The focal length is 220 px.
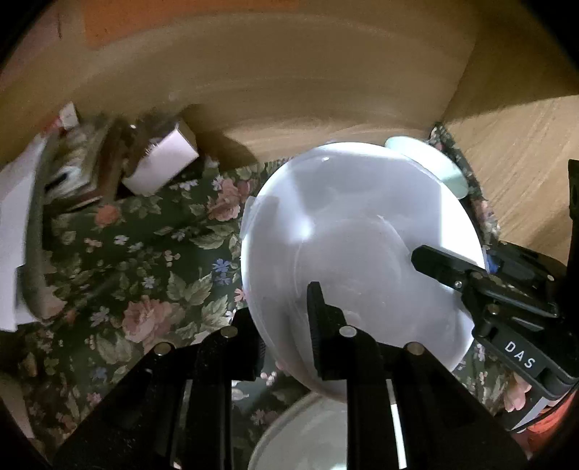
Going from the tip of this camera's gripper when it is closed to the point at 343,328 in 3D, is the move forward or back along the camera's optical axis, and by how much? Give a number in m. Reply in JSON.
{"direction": "back", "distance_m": 0.055}

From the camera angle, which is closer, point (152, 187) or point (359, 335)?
point (359, 335)

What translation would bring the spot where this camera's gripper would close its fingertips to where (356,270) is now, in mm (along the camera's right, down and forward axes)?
(43, -12, 1)

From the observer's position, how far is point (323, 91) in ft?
0.740

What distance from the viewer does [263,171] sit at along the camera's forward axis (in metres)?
0.243

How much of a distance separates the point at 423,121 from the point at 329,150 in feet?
1.078

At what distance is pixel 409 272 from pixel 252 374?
12.0 centimetres

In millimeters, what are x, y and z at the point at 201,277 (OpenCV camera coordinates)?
(-81, 41, 193)

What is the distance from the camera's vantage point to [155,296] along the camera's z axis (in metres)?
0.177

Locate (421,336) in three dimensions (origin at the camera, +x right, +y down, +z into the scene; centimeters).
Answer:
(8.7, 6.6, 11.4)

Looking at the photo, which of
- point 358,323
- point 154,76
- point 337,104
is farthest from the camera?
point 337,104

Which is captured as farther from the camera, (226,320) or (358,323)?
(226,320)

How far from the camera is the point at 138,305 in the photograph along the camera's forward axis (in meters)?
0.169

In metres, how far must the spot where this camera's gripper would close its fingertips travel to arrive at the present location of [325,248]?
0.035

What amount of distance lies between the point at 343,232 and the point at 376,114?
24.2 cm

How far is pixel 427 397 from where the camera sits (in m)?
0.041

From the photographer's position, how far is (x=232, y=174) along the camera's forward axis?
20.6 cm

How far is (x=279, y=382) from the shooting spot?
0.153 m

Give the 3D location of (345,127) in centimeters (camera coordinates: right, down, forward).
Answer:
(8.3, -15.3, 28.6)

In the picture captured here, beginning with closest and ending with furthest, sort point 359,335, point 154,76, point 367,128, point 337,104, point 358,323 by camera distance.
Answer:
point 359,335
point 358,323
point 154,76
point 337,104
point 367,128

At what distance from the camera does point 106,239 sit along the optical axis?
5.06 inches

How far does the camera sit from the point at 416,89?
24.3 cm

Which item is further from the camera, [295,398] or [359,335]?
[295,398]

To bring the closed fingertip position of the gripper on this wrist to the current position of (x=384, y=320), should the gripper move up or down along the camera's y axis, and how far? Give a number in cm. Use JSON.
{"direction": "down", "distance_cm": 1.9}

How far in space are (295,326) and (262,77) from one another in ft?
0.757

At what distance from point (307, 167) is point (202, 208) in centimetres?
11.4

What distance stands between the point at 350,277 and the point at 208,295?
126 millimetres
